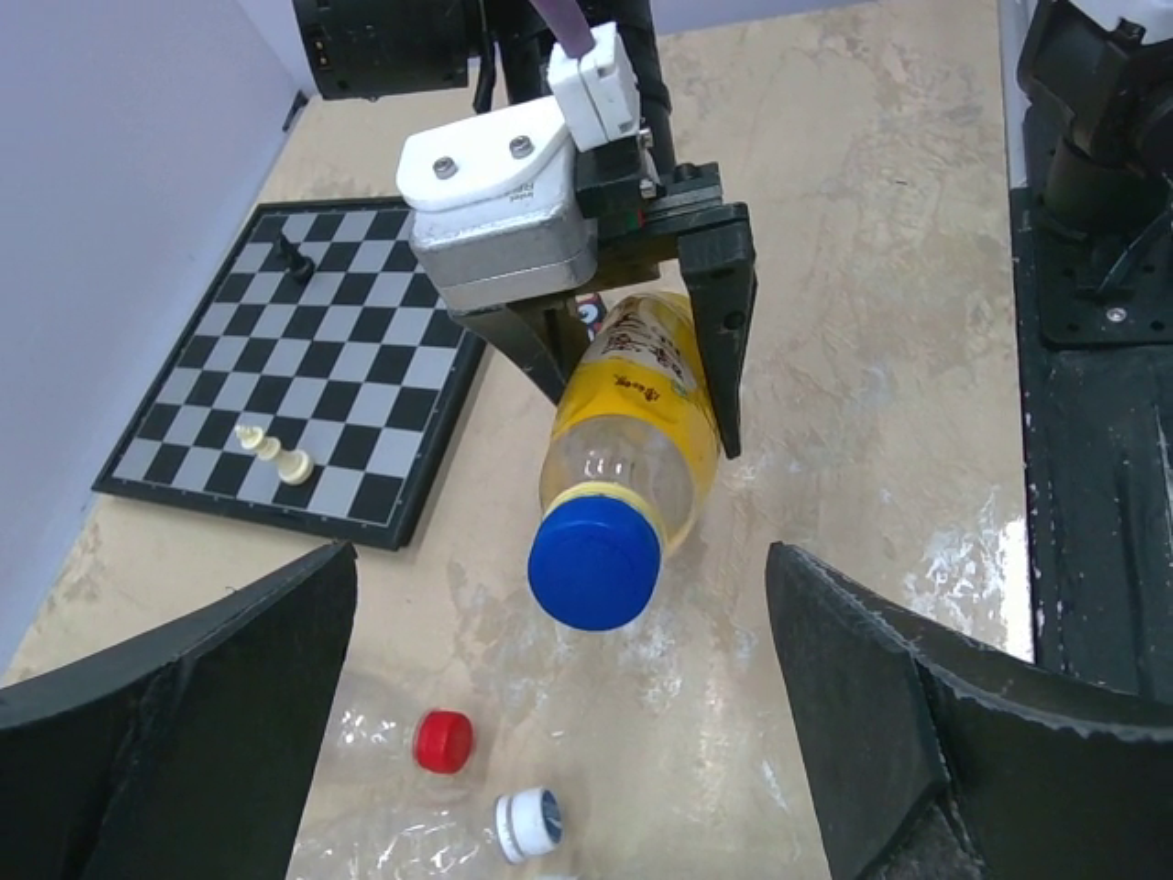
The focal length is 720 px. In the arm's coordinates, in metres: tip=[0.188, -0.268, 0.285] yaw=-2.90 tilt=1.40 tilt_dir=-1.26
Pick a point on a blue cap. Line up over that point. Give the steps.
Blue cap: at (596, 549)
Spot straight below the gripper: (583, 586)
Error right in the image ≈ 0.005 m
Error up in the image ≈ 0.007 m
Image right, in the arm's axes = (cos(yaw), sin(yaw)) = (cos(-2.90), sin(-2.90)) = (-0.971, -0.239)
Image up, in the arm's axes = (-sin(yaw), cos(yaw)) = (0.239, -0.971)
Move = error right * image right + error up * image up = 0.005 * (-0.971, -0.239) + 0.007 * (0.239, -0.971) = (-0.003, -0.008) m
Target = tip + move = (0.188, -0.268) + (-0.003, -0.008) = (0.185, -0.276) m
Length of the move = sqrt((-0.003)^2 + (-0.008)^2) = 0.009 m
Lined up to begin with (within 0.02 m)? 0.009 < 0.02, so yes
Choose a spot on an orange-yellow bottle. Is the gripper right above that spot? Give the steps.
Orange-yellow bottle: at (629, 468)
Spot straight below the gripper: (583, 586)
Error right in the image ≈ 0.006 m
Error up in the image ≈ 0.039 m
Image right, in the arm's axes = (cos(yaw), sin(yaw)) = (cos(-2.90), sin(-2.90)) = (-0.971, -0.239)
Image up, in the arm's axes = (-sin(yaw), cos(yaw)) = (0.239, -0.971)
Move = error right * image right + error up * image up = 0.006 * (-0.971, -0.239) + 0.039 * (0.239, -0.971) = (0.003, -0.039) m
Target = tip + move = (0.188, -0.268) + (0.003, -0.039) = (0.191, -0.307) m
Length of the move = sqrt(0.003^2 + (-0.039)^2) = 0.039 m
Lined up (within 0.02 m)? 0.039 >= 0.02, so no
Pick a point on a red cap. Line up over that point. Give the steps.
Red cap: at (446, 732)
Spot straight below the gripper: (583, 586)
Error right in the image ≈ -0.154 m
Error up in the image ≈ 0.010 m (measured in the arm's xy plane; from this camera angle, the point appears below the landing spot)
Image right, in the arm's axes = (cos(yaw), sin(yaw)) = (cos(-2.90), sin(-2.90)) = (-0.971, -0.239)
Image up, in the arm's axes = (-sin(yaw), cos(yaw)) = (0.239, -0.971)
Move = error right * image right + error up * image up = -0.154 * (-0.971, -0.239) + 0.010 * (0.239, -0.971) = (0.152, 0.027) m
Target = tip + move = (0.188, -0.268) + (0.152, 0.027) = (0.340, -0.241) m
Length of the move = sqrt(0.152^2 + 0.027^2) = 0.154 m
Lined up to begin with (within 0.02 m)? 0.154 >= 0.02, so no
